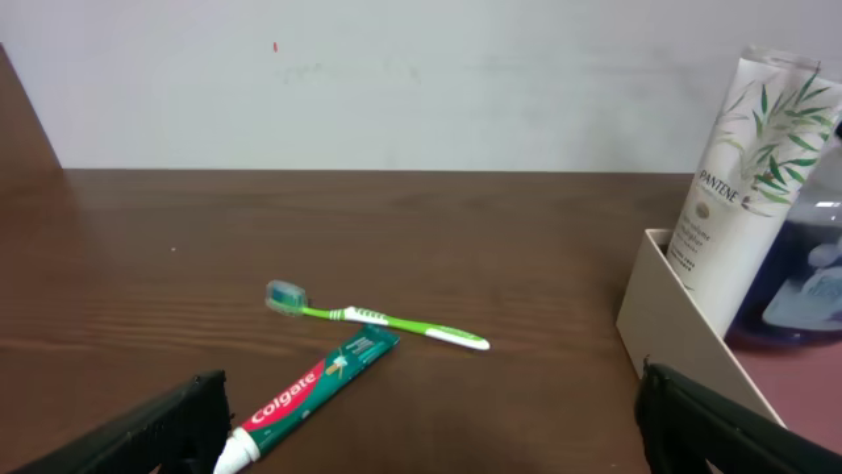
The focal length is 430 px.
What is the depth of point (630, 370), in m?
0.31
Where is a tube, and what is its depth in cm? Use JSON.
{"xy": [779, 113], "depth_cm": 20.8}
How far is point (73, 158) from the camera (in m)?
0.63
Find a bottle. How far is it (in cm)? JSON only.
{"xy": [791, 308], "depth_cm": 27.4}
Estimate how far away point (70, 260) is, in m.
0.44
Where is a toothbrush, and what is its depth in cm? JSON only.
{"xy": [284, 295], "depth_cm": 35.7}
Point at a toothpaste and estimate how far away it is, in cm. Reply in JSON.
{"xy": [267, 427], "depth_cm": 25.3}
